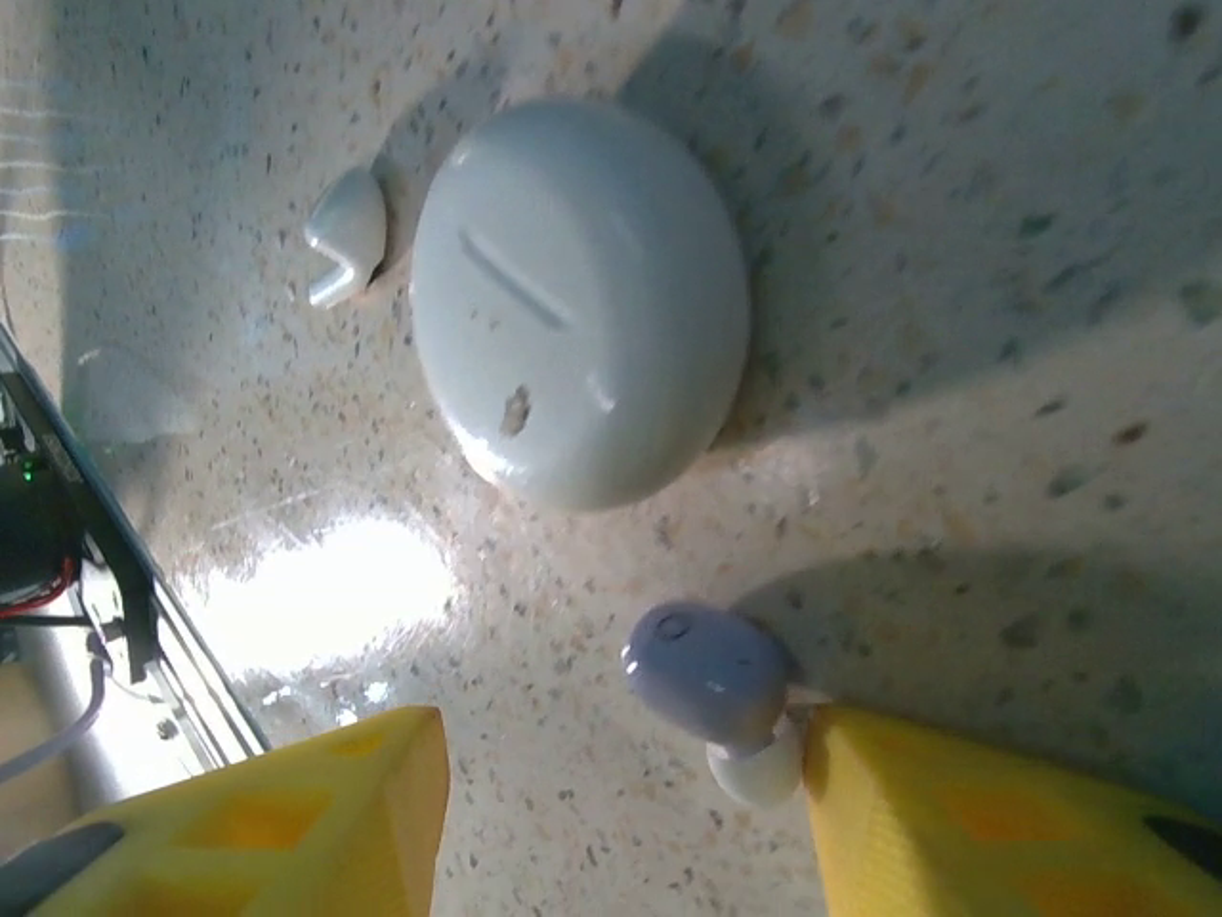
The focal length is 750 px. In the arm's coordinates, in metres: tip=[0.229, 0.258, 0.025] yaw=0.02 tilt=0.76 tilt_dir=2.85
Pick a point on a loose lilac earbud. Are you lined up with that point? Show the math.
Loose lilac earbud: at (703, 673)
Spot straight below the gripper: (647, 728)
Offset right in the picture: about 0.007 m
Offset up in the picture: about 0.011 m
Picture right, in the arm's axes = (cos(yaw), sin(yaw)) = (cos(0.02), sin(0.02)) = (1.000, 0.020)
Picture up, in the arm's axes = (-sin(yaw), cos(yaw)) = (-0.020, 1.000)
Move = offset right * picture right + offset up * picture up = 0.007 * (1.000, 0.020) + 0.011 * (-0.020, 1.000) = (0.007, 0.011) m
Target = tip + move = (0.229, 0.258) + (0.007, 0.011) = (0.236, 0.269) m
Distance to move = sqrt(0.007^2 + 0.011^2) = 0.013 m
Lined up (within 0.02 m)? 0.013 < 0.02, so yes
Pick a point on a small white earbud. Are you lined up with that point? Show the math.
Small white earbud: at (346, 234)
Spot straight below the gripper: (647, 728)
Offset right in the picture: about -0.071 m
Offset up in the picture: about 0.065 m
Picture right, in the arm's axes = (cos(yaw), sin(yaw)) = (cos(0.02), sin(0.02)) = (1.000, 0.020)
Picture up, in the arm's axes = (-sin(yaw), cos(yaw)) = (-0.020, 1.000)
Move = offset right * picture right + offset up * picture up = -0.071 * (1.000, 0.020) + 0.065 * (-0.020, 1.000) = (-0.072, 0.064) m
Target = tip + move = (0.229, 0.258) + (-0.072, 0.064) = (0.157, 0.322) m
Distance to move = sqrt((-0.072)^2 + 0.064^2) = 0.096 m
Lined up (within 0.02 m)? 0.096 >= 0.02, so no
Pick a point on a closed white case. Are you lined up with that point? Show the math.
Closed white case: at (577, 297)
Spot straight below the gripper: (647, 728)
Offset right in the picture: about -0.002 m
Offset up in the picture: about 0.055 m
Picture right, in the arm's axes = (cos(yaw), sin(yaw)) = (cos(0.02), sin(0.02)) = (1.000, 0.020)
Picture up, in the arm's axes = (-sin(yaw), cos(yaw)) = (-0.020, 1.000)
Move = offset right * picture right + offset up * picture up = -0.002 * (1.000, 0.020) + 0.055 * (-0.020, 1.000) = (-0.003, 0.055) m
Target = tip + move = (0.229, 0.258) + (-0.003, 0.055) = (0.226, 0.313) m
Distance to move = sqrt((-0.003)^2 + 0.055^2) = 0.055 m
Lined up (within 0.02 m)? 0.055 >= 0.02, so no
